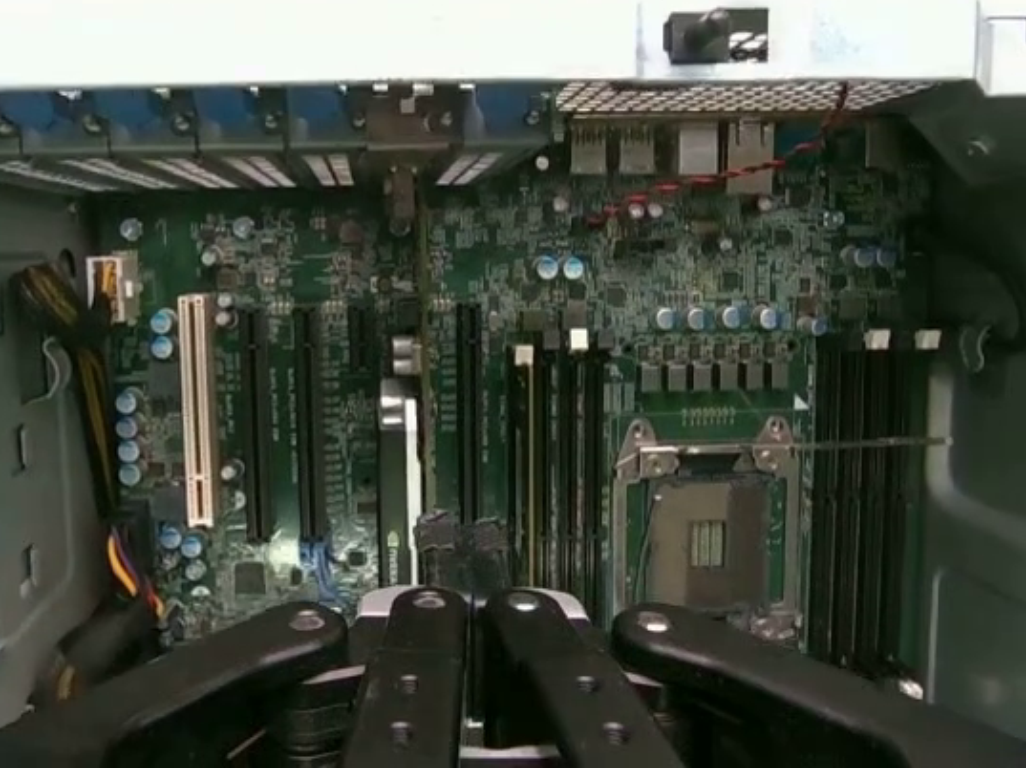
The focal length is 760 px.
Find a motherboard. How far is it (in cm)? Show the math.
Pixel: (556, 352)
Edges: (115, 382), (816, 382)
Span in the image = 816 - 115 = 701 px
Actual span: about 27.4 cm
Distance from the camera = focal length * actual span / span in the image = 760 * 27.4 / 701 = 29.7 cm
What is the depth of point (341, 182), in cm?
26.1
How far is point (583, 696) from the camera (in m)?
0.082
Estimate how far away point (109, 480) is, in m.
0.280
